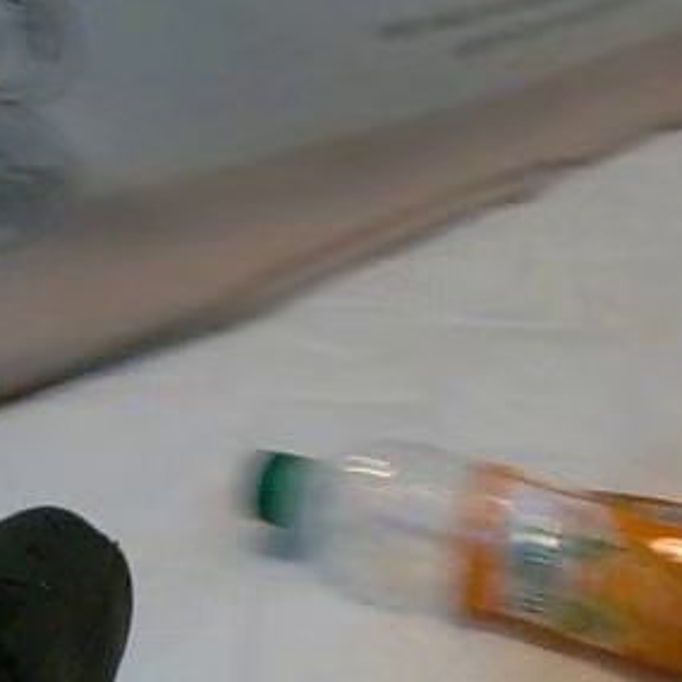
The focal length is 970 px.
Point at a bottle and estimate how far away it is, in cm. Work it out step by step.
Position in the image: (628, 580)
Opposite edges: (486, 624), (520, 472)
Apparent span = sqrt((520 - 486)^2 + (624 - 472)^2) = 156 px
Real span ≈ 5.7 cm
Distance from the camera = focal length * real span / apparent span = 970 * 5.7 / 156 = 35.4 cm
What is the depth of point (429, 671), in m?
0.333
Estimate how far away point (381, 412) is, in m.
0.458
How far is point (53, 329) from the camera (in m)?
0.481
